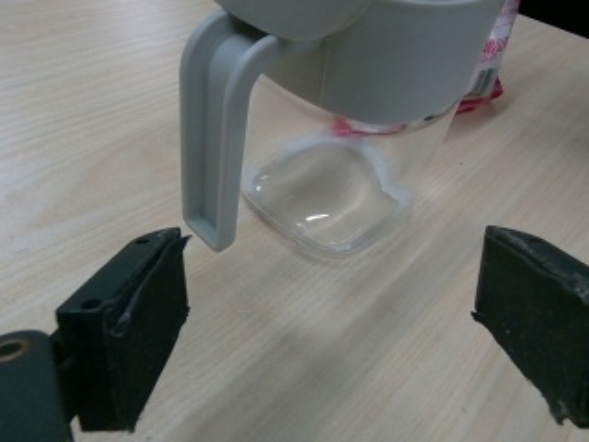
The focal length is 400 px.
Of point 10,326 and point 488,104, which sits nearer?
point 10,326

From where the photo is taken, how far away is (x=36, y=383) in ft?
0.177

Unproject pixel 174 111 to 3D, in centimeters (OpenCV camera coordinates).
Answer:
(-7.0, -6.4, 23.7)

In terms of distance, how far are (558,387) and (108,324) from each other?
7.9 centimetres

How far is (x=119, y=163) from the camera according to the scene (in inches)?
7.80

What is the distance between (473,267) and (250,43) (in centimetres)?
13.5

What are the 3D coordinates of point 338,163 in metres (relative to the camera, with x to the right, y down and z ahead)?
(0.024, -0.031, 0.219)

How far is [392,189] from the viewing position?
0.689 feet

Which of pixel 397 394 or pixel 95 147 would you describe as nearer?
pixel 397 394

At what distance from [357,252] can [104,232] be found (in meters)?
0.107

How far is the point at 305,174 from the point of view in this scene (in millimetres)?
208

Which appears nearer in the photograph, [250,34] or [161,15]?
[250,34]

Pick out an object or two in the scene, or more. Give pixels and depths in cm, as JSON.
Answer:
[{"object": "jar", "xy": [344, 184], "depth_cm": 20.7}]

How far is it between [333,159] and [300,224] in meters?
0.055

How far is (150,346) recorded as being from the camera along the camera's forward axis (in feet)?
0.258

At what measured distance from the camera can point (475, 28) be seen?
11.5cm

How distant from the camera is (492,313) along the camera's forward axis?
90mm

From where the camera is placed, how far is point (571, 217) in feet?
0.698
